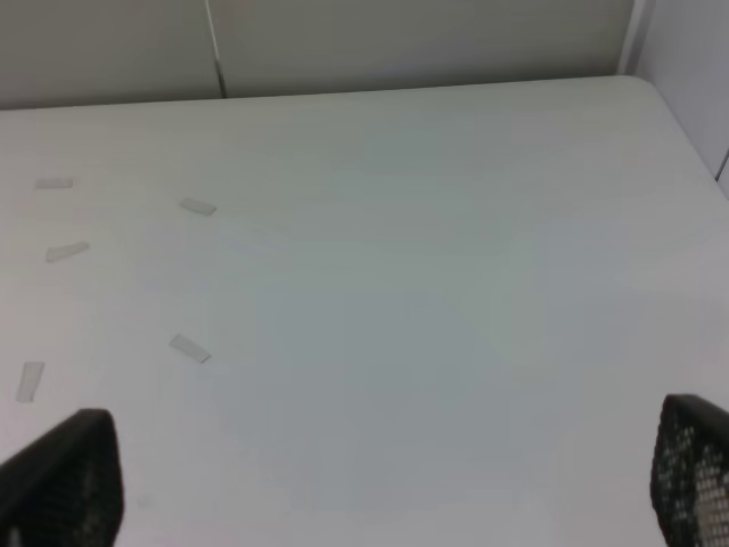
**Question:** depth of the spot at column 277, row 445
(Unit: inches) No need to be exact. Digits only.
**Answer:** 17

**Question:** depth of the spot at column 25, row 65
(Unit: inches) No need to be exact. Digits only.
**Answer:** 29

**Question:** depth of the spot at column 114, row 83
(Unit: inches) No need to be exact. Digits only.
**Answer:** 29

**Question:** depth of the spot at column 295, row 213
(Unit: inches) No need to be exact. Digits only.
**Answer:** 23

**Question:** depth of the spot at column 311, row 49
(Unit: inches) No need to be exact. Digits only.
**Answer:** 29

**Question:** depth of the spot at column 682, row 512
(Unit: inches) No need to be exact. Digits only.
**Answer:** 5

